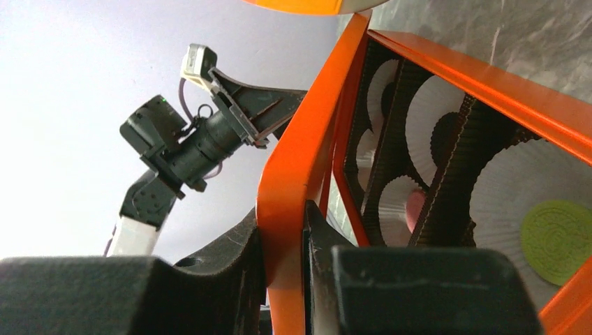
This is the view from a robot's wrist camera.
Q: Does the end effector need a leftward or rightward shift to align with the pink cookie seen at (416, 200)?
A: right
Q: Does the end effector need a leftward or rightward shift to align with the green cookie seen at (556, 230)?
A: right
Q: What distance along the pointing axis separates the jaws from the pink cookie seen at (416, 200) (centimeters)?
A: 8.6 centimetres
